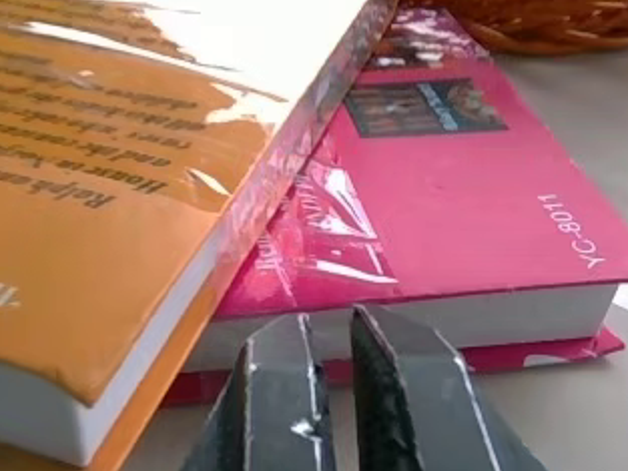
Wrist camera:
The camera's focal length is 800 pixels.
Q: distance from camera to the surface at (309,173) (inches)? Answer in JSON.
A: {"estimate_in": 7.2}
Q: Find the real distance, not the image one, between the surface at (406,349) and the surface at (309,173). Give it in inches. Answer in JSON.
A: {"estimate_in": 4.1}
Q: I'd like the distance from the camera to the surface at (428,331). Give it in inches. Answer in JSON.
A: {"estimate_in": 3.4}
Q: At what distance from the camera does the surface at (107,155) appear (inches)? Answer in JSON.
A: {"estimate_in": 5.4}
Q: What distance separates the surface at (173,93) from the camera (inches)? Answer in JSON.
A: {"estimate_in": 6.2}
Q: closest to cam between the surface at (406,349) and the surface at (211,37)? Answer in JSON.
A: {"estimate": "surface at (406,349)"}
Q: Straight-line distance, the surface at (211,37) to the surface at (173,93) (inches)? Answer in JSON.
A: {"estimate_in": 1.3}
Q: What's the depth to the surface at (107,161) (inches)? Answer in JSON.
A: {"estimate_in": 5.3}
